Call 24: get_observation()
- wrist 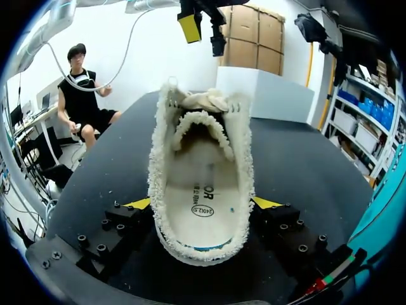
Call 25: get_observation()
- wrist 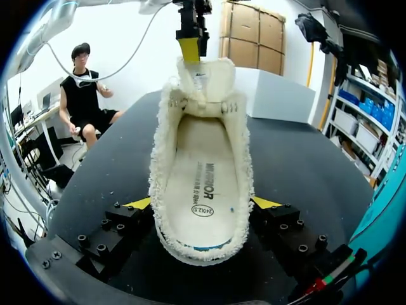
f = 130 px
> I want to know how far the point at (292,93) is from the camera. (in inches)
13.1
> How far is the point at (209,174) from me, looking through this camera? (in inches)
4.8
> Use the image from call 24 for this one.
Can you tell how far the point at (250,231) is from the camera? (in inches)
3.9
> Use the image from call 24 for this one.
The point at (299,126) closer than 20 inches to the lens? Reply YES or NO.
YES.
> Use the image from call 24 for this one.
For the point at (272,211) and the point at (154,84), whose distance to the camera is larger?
point at (154,84)
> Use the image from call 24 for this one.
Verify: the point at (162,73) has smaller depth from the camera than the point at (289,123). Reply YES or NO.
NO.
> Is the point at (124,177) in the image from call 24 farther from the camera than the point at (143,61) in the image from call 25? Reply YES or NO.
NO.
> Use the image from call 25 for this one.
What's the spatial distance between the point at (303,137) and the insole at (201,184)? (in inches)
13.3
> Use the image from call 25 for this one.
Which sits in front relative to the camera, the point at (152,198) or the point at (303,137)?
point at (152,198)
